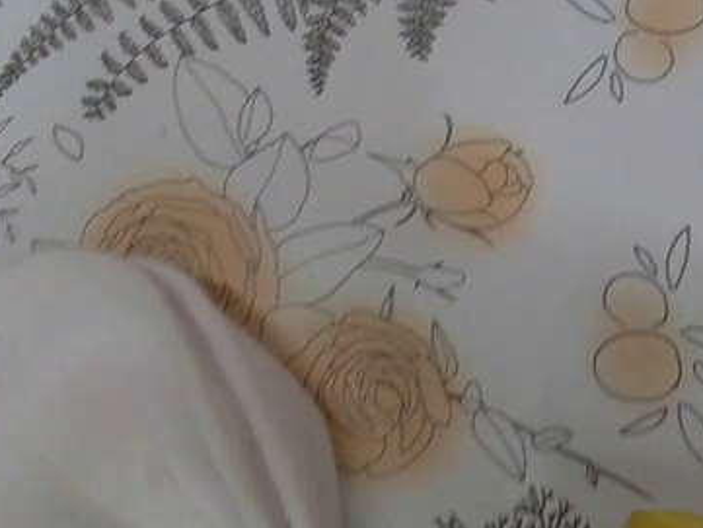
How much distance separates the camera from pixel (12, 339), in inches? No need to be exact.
around 5 in
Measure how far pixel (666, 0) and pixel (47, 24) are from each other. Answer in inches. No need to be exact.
around 5 in
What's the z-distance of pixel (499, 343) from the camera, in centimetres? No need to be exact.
around 13 cm
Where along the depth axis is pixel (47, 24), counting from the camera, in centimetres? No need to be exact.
around 15 cm
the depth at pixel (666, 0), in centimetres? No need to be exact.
around 13 cm
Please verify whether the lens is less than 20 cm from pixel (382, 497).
yes
